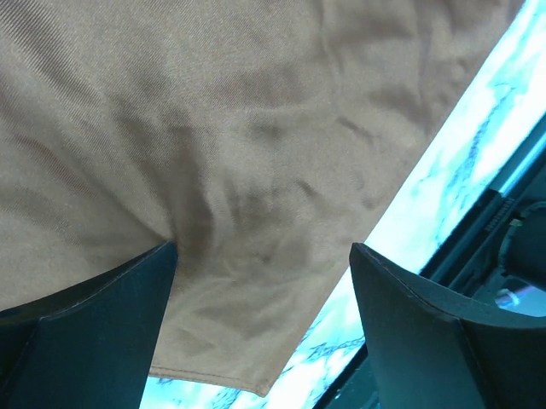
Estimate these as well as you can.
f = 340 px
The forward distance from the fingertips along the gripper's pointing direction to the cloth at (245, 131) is 1.6in.
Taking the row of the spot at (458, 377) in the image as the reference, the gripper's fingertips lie above it.
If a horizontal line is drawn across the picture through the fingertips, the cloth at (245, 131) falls above it.
